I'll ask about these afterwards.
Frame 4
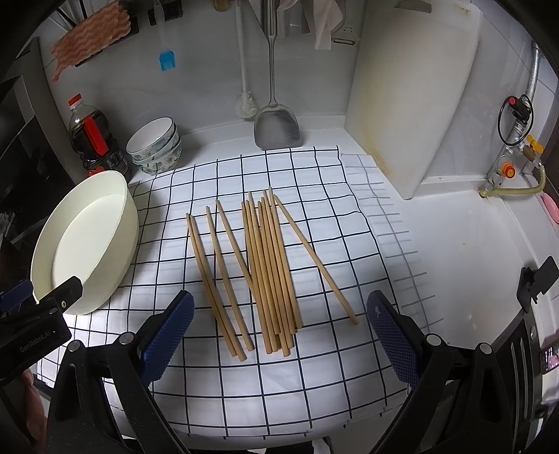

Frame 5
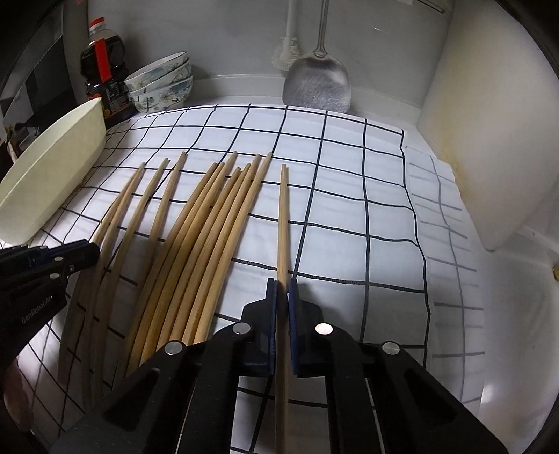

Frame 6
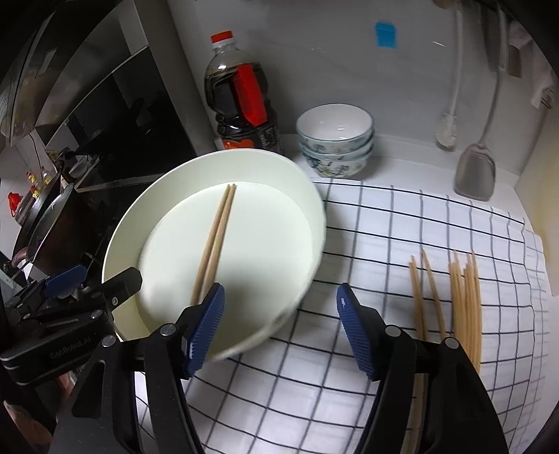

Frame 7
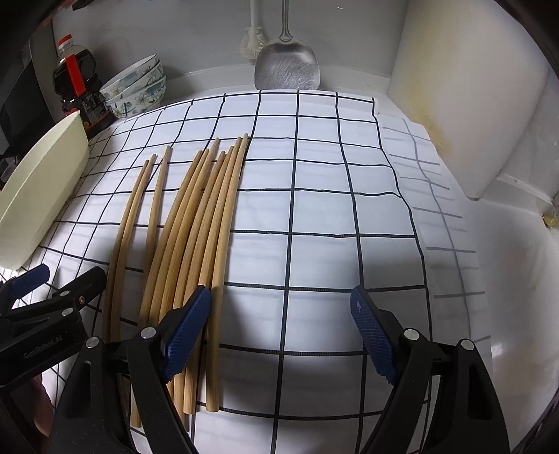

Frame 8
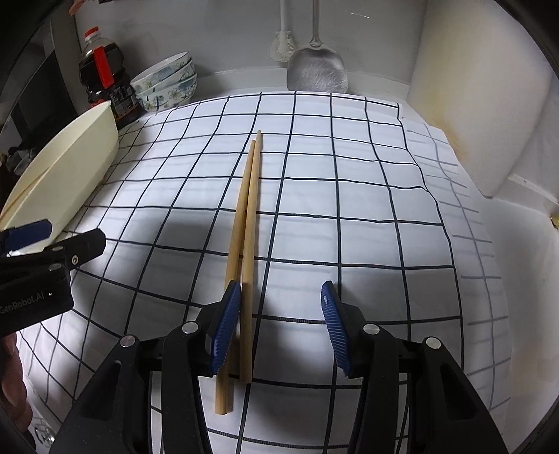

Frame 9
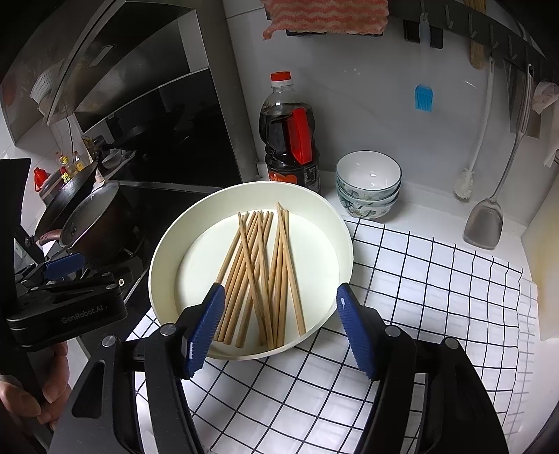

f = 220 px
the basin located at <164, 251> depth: 311 mm
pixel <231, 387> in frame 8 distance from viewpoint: 98 mm
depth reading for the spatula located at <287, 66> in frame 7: 223 mm
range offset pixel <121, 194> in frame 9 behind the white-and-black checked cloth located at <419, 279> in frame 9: 55 mm
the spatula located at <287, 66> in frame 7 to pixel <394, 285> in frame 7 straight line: 288 mm
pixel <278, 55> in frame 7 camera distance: 211 mm
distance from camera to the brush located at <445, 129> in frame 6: 258 mm
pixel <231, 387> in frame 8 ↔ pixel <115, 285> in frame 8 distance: 120 mm
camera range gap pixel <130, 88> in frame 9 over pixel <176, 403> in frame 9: 297 mm
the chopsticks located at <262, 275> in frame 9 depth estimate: 309 mm
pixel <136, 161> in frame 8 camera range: 222 mm
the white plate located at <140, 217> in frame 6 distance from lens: 286 mm
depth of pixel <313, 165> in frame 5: 199 mm
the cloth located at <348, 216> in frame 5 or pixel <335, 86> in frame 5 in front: the cloth located at <348, 216> in frame 5
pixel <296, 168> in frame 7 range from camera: 180 mm
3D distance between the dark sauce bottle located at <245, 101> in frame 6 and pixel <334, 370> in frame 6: 354 mm
